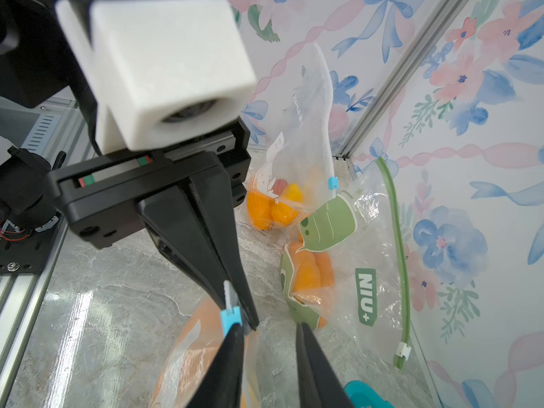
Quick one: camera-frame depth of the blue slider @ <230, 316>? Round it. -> That's 10 cm.
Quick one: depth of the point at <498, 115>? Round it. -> That's 41 cm.
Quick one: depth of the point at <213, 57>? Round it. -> That's 5 cm.
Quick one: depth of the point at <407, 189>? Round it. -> That's 59 cm.
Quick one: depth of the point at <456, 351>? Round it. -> That's 46 cm.
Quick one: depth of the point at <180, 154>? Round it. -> That's 12 cm.
